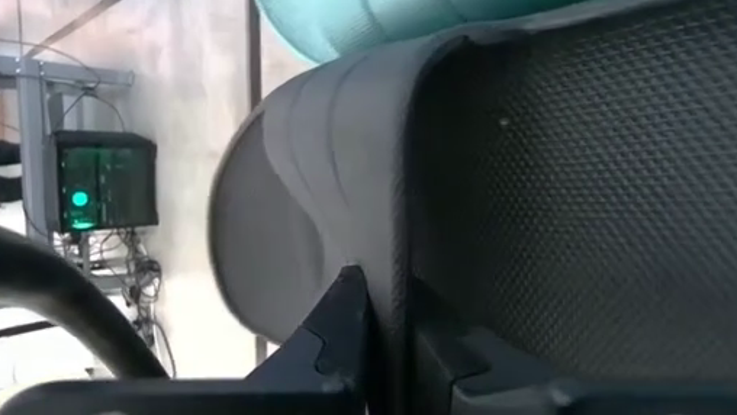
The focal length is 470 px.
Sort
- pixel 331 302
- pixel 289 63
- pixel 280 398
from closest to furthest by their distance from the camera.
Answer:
pixel 280 398, pixel 331 302, pixel 289 63

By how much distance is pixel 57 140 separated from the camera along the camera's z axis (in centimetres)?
212.1

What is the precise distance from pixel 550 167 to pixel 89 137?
256.9cm

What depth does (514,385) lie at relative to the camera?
0.06 meters

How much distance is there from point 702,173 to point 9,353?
357.8 centimetres

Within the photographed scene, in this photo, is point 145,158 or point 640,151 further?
point 145,158

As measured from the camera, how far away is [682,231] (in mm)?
119

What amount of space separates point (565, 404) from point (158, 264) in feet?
8.38

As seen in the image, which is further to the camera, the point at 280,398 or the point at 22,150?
the point at 22,150

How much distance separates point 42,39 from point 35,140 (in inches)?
57.44

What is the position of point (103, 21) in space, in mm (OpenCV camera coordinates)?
(-1458, -1026, 2468)

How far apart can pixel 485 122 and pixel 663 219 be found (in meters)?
0.05

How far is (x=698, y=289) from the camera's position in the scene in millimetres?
119

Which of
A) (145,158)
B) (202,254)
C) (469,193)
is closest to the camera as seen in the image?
(469,193)

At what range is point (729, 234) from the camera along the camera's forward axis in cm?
11.5

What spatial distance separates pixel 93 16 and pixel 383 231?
310.6 cm

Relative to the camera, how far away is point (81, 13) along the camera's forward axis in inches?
103.62

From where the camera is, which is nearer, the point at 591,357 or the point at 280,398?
the point at 280,398

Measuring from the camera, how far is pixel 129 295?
2507 mm

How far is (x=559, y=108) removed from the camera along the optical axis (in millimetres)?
126

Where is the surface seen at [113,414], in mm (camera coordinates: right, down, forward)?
(-19, 15, 33)

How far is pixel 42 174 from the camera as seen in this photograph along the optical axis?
2.10m

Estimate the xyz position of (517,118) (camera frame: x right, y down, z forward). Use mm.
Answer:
(40, -24, 131)
